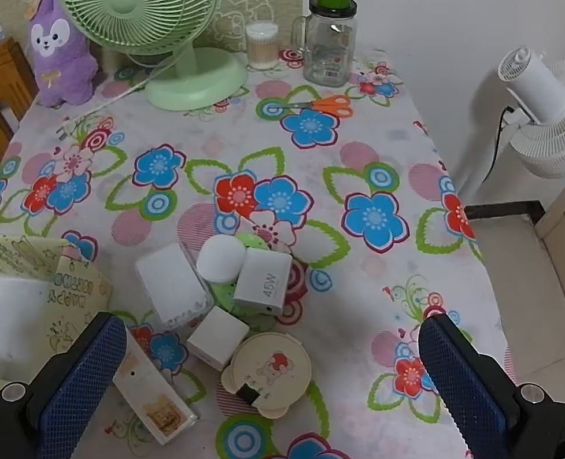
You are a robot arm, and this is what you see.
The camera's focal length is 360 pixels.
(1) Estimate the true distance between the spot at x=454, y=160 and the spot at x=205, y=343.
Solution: 920 millimeters
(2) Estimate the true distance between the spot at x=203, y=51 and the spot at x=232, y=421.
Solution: 587 millimeters
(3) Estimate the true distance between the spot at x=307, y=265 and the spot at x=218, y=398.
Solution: 165 millimeters
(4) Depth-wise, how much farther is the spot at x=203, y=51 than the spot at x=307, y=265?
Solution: 205 millimeters
